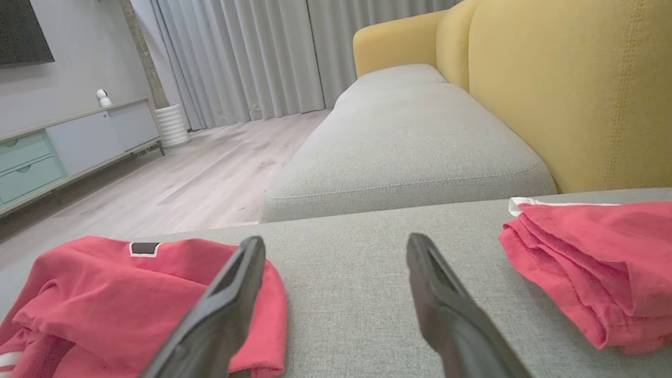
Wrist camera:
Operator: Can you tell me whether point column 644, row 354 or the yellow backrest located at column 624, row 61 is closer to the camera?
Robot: point column 644, row 354
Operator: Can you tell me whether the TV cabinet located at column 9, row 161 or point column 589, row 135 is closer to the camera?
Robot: point column 589, row 135
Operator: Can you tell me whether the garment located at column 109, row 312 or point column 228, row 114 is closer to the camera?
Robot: garment located at column 109, row 312
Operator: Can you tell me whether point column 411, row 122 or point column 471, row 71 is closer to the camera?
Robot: point column 411, row 122
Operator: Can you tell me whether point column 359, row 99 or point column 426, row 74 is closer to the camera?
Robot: point column 359, row 99
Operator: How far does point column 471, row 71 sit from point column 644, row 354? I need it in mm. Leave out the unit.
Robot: 1422
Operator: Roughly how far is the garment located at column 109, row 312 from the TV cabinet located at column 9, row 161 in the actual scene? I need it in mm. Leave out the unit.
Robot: 2329
